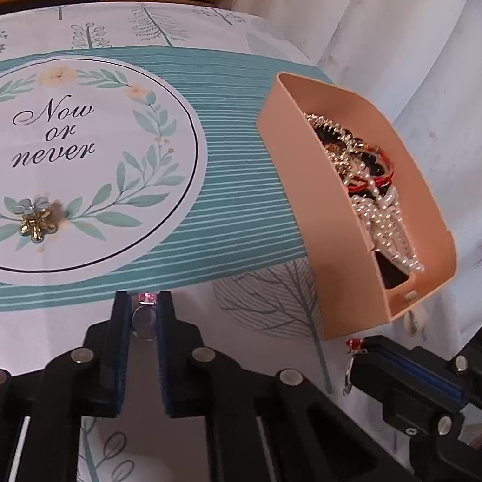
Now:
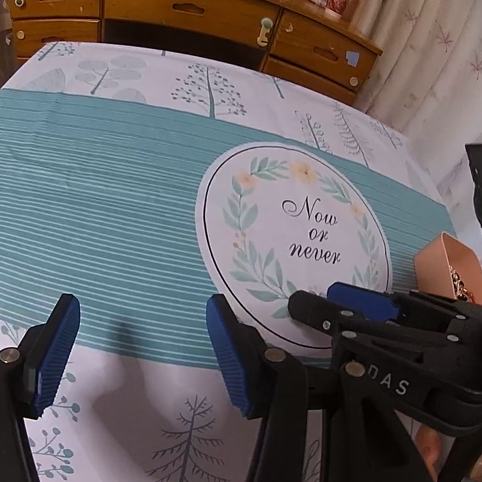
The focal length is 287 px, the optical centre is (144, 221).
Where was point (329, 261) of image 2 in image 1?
[74, 157]
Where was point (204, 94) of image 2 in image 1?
out of view
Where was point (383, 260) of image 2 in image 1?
[185, 134]
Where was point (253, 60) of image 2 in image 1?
hidden
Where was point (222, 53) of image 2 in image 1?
hidden
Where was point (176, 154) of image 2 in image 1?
out of view
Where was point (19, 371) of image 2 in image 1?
on the gripper
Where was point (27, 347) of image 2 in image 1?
on the gripper
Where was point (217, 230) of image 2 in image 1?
out of view
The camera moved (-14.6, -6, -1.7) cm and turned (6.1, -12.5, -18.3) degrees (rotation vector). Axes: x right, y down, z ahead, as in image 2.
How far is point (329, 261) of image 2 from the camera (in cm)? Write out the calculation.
Match in image 1: (74, 157)
Lens distortion: too large to triangulate
Depth: about 19.8 cm
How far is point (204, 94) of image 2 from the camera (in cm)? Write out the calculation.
Match in image 1: out of view, so can't triangulate
Depth: about 30.2 cm
